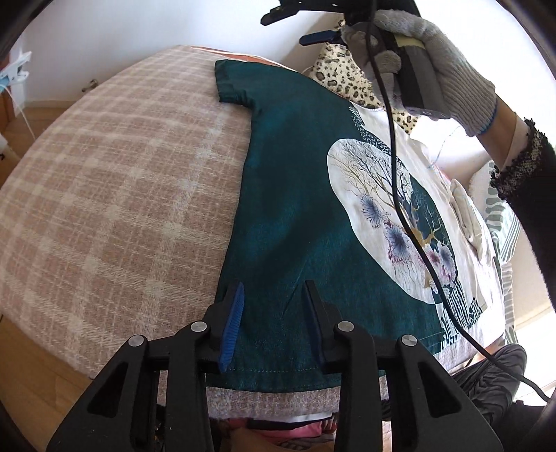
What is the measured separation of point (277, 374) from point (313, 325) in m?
0.053

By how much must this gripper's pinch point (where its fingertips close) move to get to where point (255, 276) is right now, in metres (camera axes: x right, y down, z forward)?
(-0.011, -0.006, 0.001)

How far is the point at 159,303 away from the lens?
104mm

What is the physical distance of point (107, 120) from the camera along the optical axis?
0.154 meters

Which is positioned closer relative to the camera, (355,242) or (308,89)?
(355,242)

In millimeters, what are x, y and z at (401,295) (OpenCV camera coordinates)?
(122, 62, 171)

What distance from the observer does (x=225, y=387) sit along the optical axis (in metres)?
0.092

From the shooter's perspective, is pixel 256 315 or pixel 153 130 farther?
pixel 153 130

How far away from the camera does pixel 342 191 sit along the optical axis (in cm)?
21.1

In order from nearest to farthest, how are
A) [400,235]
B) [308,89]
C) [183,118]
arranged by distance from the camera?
[183,118]
[400,235]
[308,89]

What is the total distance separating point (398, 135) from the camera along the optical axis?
479mm

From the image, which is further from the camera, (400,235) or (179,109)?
(400,235)

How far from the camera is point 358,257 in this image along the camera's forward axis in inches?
6.80

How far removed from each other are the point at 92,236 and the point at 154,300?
63 millimetres

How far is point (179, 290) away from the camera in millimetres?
112

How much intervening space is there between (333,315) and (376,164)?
27.1 centimetres

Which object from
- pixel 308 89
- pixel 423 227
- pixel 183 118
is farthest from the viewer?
pixel 308 89

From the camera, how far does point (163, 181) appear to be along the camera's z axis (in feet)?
0.473

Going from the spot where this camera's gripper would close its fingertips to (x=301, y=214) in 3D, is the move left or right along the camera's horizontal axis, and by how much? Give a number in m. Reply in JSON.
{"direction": "right", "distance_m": 0.022}

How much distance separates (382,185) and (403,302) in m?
0.160

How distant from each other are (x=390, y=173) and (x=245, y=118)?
23.6cm

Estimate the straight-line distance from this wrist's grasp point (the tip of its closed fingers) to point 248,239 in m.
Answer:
0.035

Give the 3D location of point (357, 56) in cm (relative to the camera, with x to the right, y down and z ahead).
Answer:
(8.0, -16.6, 14.1)

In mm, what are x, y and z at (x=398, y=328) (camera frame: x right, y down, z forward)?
(109, 86, 149)

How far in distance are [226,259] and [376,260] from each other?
134 millimetres

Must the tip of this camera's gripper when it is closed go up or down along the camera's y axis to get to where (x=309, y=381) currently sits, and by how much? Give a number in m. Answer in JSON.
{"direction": "down", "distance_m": 0.059}

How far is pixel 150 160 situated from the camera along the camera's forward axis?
0.149 metres
